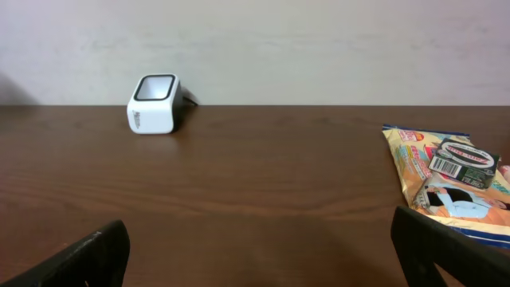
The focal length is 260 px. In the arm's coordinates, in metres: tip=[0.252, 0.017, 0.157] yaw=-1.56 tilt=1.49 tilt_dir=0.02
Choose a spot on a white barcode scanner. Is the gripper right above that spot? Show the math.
White barcode scanner: pixel (154, 106)
Spot straight below the gripper: below the picture
Error right in the picture ~ -0.190 m
Error up in the picture ~ 0.389 m
Picture right, in the arm's axes = (cos(yaw), sin(yaw)) = (cos(-1.56), sin(-1.56)) = (0.011, -1.000)
Picture up, in the arm's axes = (-sin(yaw), cos(yaw)) = (1.000, 0.011)
Move = error right * picture right + error up * picture up = -0.190 * (0.011, -1.000) + 0.389 * (1.000, 0.011) = (0.387, 0.194) m
Target = tip + move = (0.252, 0.017) + (0.387, 0.194) = (0.639, 0.211) m
Length of the move = sqrt(0.387**2 + 0.194**2) = 0.433 m
Lined up (within 0.02 m)? 0.433 >= 0.02, so no
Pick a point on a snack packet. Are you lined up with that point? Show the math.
Snack packet: pixel (470, 208)
Spot straight below the gripper: below the picture
Error right in the picture ~ 0.233 m
Error up in the picture ~ 0.146 m
Picture right, in the arm's axes = (cos(yaw), sin(yaw)) = (cos(-1.56), sin(-1.56)) = (0.011, -1.000)
Picture up, in the arm's axes = (-sin(yaw), cos(yaw)) = (1.000, 0.011)
Move = error right * picture right + error up * picture up = 0.233 * (0.011, -1.000) + 0.146 * (1.000, 0.011) = (0.149, -0.231) m
Target = tip + move = (0.252, 0.017) + (0.149, -0.231) = (0.401, -0.214) m
Length of the move = sqrt(0.149**2 + (-0.231)**2) = 0.275 m
Lined up (within 0.02 m)? 0.275 >= 0.02, so no
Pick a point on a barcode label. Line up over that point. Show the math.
Barcode label: pixel (441, 166)
Spot straight below the gripper: below the picture
Error right in the picture ~ 0.233 m
Error up in the picture ~ 0.204 m
Picture right, in the arm's axes = (cos(yaw), sin(yaw)) = (cos(-1.56), sin(-1.56)) = (0.011, -1.000)
Picture up, in the arm's axes = (-sin(yaw), cos(yaw)) = (1.000, 0.011)
Move = error right * picture right + error up * picture up = 0.233 * (0.011, -1.000) + 0.204 * (1.000, 0.011) = (0.207, -0.231) m
Target = tip + move = (0.252, 0.017) + (0.207, -0.231) = (0.459, -0.214) m
Length of the move = sqrt(0.207**2 + (-0.231)**2) = 0.310 m
Already lined up (within 0.02 m)? 0.310 >= 0.02, so no
